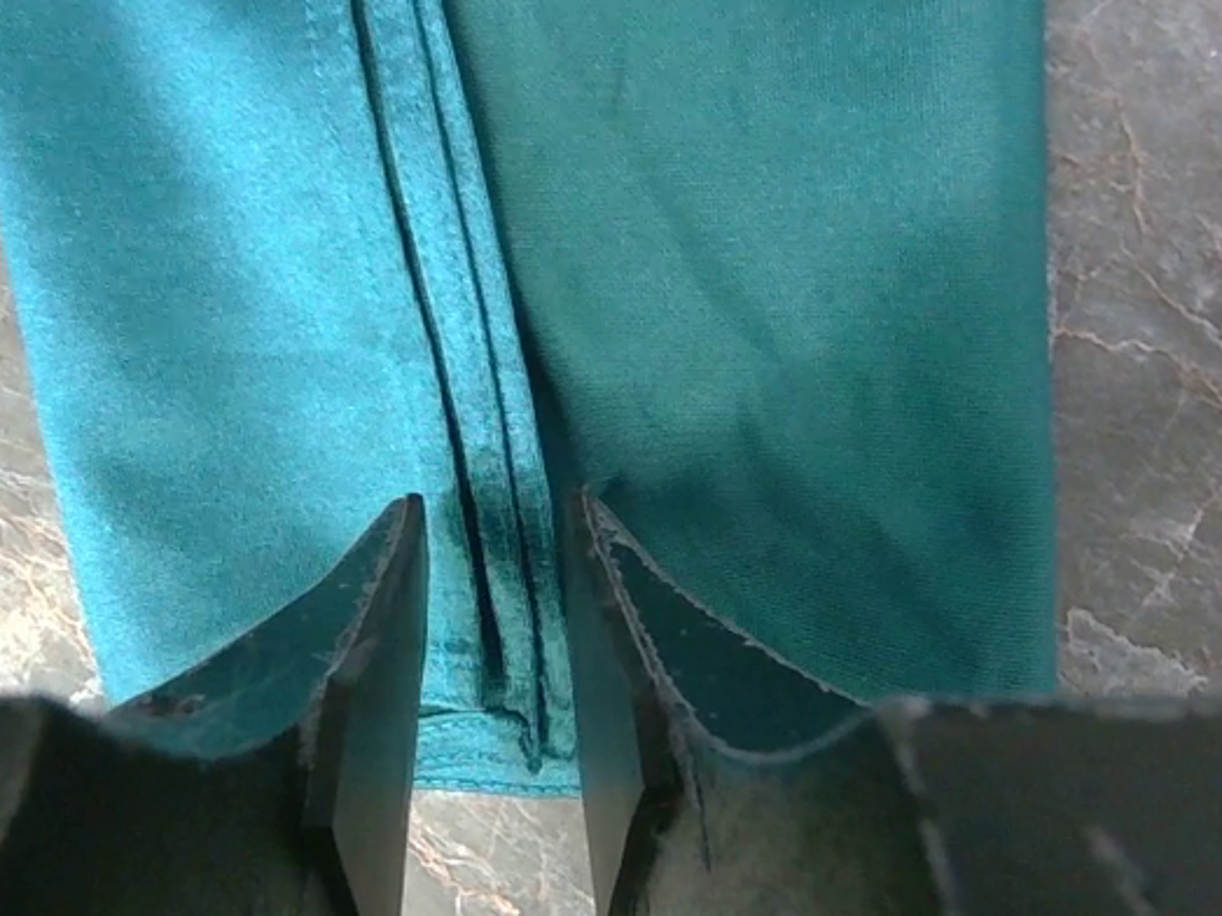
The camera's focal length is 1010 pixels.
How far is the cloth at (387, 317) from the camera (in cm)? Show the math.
Actual size ≈ 15.5 cm
Endpoints: (19, 317), (1043, 317)
Size in the image = 1043 - 19 = 1024 px
Distance = focal length × actual size / size in the image = 1010 × 15.5 / 1024 = 15.3 cm
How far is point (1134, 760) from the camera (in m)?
0.033
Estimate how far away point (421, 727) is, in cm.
16.2
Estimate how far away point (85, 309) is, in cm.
16.1
